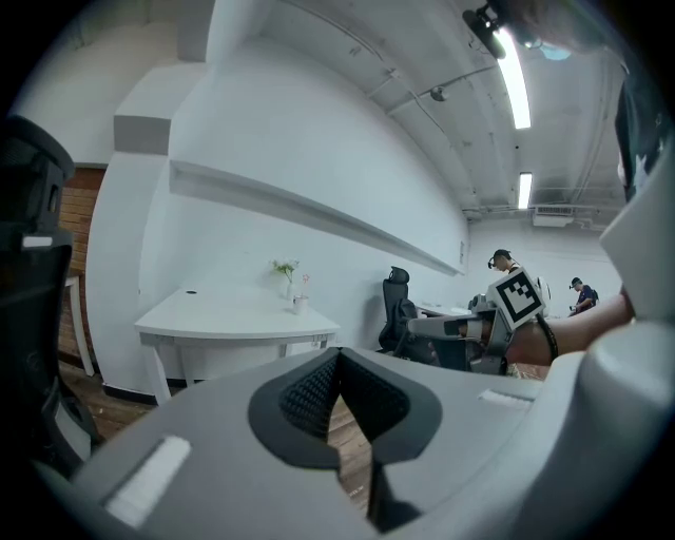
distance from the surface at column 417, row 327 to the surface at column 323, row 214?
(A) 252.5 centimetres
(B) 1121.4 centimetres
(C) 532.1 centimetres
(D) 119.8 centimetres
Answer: D
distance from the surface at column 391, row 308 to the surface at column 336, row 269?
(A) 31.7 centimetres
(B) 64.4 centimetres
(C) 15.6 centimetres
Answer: B
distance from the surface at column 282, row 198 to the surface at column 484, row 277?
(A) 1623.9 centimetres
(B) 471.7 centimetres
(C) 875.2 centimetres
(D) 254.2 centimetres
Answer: B
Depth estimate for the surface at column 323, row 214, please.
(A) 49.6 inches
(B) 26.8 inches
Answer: A
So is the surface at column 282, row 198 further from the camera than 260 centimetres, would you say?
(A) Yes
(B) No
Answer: B
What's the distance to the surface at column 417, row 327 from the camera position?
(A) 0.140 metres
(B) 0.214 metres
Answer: B
